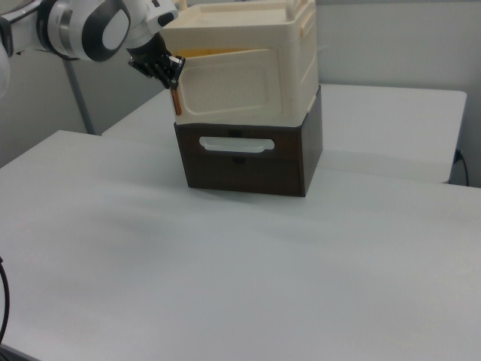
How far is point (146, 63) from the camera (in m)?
0.928
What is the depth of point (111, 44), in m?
0.767
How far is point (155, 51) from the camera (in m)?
0.910
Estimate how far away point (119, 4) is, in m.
0.761
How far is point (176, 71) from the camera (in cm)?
97.2
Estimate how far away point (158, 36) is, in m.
0.907
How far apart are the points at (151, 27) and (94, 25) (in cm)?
14.6
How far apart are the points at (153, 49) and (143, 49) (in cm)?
2.1
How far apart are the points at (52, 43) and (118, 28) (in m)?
0.116
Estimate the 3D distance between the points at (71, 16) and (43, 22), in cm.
6.0
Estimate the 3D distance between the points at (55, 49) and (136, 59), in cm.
17.7
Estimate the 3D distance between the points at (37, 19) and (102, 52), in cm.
12.1
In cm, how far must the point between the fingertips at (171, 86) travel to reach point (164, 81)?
2.5
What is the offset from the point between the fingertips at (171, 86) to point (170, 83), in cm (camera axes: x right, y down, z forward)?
0.3, 0.1, -3.1
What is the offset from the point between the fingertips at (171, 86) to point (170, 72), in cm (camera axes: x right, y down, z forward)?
0.4, -2.0, -4.8
